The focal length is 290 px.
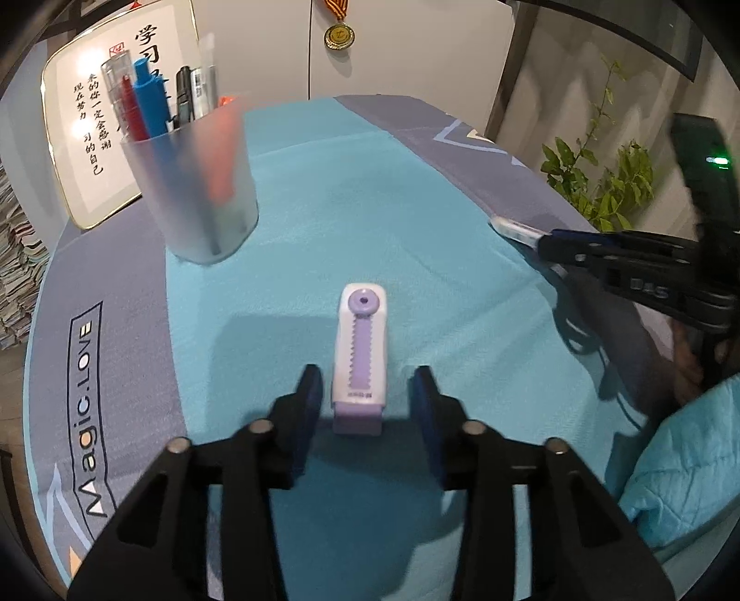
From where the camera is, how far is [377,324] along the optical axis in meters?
0.13

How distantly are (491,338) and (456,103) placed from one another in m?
0.75

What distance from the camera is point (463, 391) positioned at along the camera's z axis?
0.433 feet

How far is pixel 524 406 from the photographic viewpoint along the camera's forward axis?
0.421 feet

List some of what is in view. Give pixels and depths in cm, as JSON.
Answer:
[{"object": "correction tape", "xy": [360, 356], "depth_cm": 12.3}, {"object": "tablecloth", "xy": [416, 222], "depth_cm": 20.3}, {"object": "frosted cup", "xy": [194, 185], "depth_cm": 12.0}]

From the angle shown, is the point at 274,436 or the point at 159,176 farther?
the point at 159,176

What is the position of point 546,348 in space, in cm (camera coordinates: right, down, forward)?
(10.8, 2.9, 14.9)

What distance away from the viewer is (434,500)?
0.329 feet

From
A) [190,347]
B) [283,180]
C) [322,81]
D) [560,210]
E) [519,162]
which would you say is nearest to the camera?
[190,347]

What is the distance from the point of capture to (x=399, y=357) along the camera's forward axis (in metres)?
0.14

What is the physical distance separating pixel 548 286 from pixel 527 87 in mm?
808

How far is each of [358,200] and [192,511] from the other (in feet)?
0.70

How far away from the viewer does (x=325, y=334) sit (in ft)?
0.47

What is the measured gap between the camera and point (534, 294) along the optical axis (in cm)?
17.4

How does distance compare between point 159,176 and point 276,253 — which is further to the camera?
point 276,253

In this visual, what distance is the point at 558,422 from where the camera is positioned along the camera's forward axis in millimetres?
122

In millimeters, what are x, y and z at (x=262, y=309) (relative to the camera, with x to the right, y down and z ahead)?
(-61, 4, 150)

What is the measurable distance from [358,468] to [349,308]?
0.07 m
